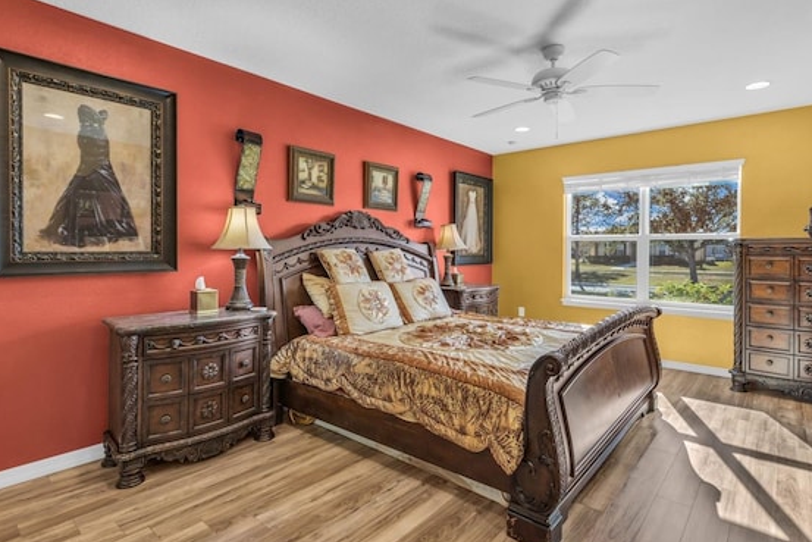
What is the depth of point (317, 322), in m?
3.345
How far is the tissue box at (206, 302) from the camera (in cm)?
282.0
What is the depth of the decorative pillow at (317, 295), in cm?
351.2
